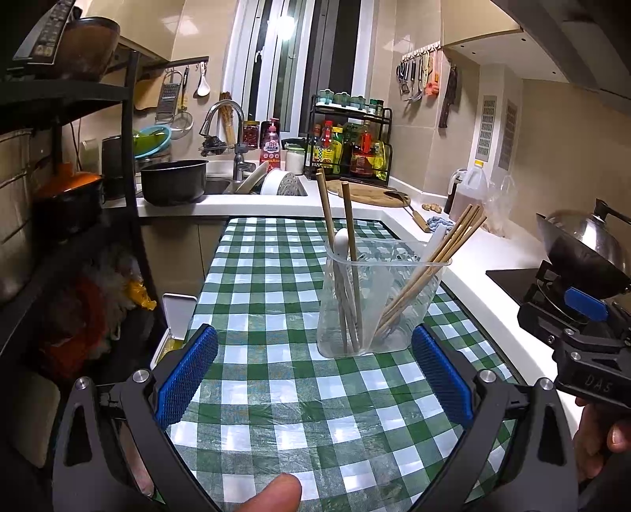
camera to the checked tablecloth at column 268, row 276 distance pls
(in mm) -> The camera is 457 millimeters from the checked tablecloth at column 268, row 276.
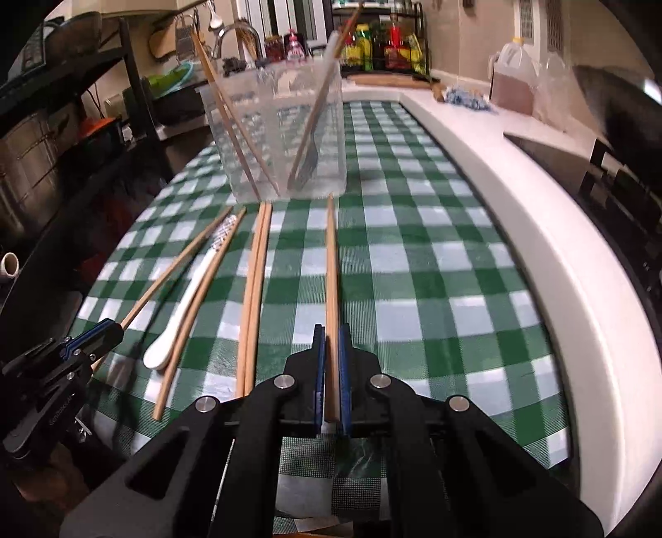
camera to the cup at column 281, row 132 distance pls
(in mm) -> The camera is 233 millimeters from the cup at column 281, row 132.
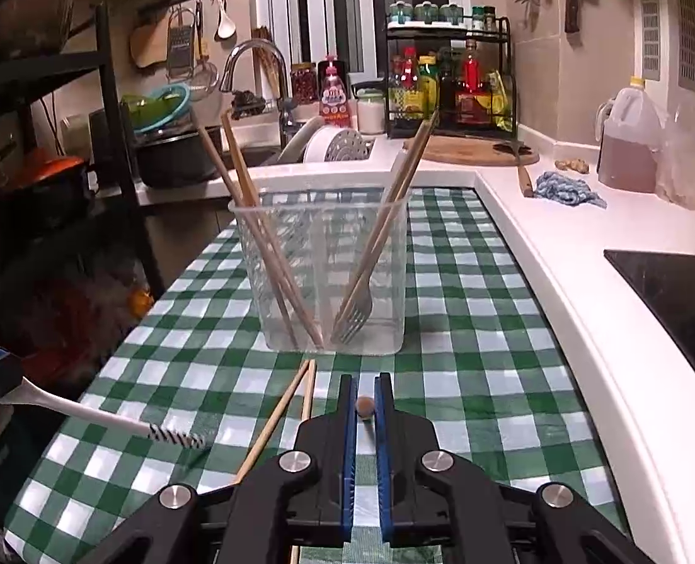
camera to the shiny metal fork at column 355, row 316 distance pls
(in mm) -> The camera is 356 millimeters from the shiny metal fork at column 355, row 316.
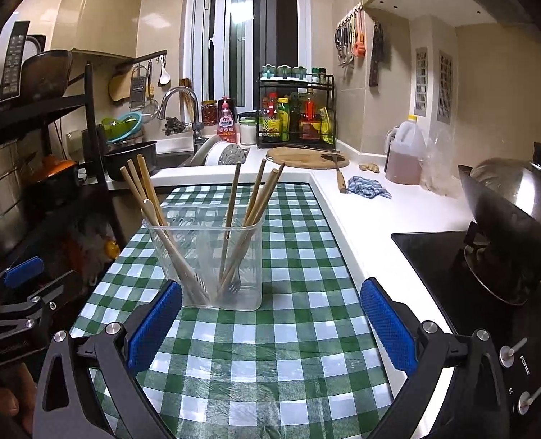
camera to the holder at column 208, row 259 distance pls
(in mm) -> The camera is 273 millimeters from the holder at column 208, row 259.
